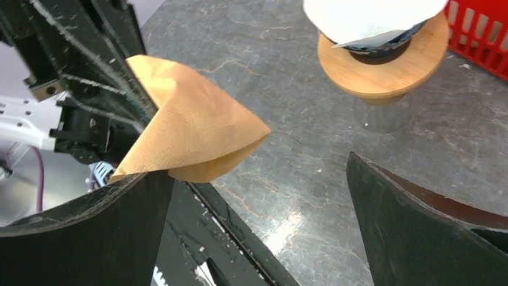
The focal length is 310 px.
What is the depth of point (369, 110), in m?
0.427
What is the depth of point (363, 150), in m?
0.411
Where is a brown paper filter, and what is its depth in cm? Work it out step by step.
Position in the image: (203, 134)
Opposite edges: (187, 181), (201, 75)
Size in pixels = √((201 - 187)² + (181 - 75)²) = 107 px
True size ≈ 5.2 cm
Distance from the camera = focal length · true size / size in pixels = 310 · 5.2 / 107 = 15.1 cm
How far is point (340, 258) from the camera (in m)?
0.374
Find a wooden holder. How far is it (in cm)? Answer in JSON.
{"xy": [378, 83], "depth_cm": 28.3}
